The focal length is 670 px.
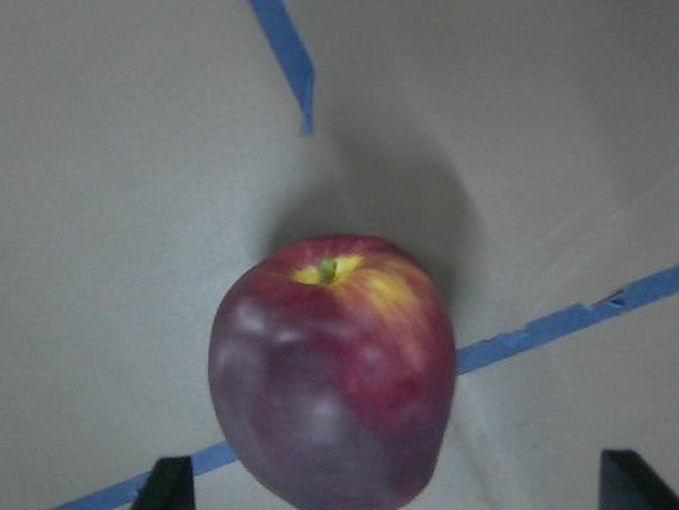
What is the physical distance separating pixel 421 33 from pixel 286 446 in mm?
122

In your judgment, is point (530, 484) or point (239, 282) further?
point (530, 484)

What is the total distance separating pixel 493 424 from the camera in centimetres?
23.4

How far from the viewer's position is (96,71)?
205 mm

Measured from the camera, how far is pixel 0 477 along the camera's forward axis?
26.1 cm

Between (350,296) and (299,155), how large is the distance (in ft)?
0.17

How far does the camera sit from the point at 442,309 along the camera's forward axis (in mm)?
204

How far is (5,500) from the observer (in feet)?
0.87

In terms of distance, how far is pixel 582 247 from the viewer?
210mm

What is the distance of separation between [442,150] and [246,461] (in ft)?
0.36

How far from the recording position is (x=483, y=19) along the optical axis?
7.48 inches

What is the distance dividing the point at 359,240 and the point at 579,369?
0.284 feet

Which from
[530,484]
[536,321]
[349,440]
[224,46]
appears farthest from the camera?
[530,484]

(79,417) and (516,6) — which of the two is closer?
(516,6)

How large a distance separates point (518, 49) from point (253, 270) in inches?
4.11

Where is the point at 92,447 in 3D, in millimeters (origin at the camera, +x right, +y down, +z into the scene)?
(-93, 72, 253)

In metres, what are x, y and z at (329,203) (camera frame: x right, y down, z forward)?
(-0.003, -0.016, 0.212)

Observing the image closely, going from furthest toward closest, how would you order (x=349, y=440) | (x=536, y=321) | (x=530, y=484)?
(x=530, y=484), (x=536, y=321), (x=349, y=440)

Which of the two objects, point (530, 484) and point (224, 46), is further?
point (530, 484)

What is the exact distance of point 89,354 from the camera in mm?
239

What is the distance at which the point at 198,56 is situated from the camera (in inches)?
7.89

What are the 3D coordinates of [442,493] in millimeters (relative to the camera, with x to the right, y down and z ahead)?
(38, 87, 245)

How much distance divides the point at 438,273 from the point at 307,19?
8.9 cm
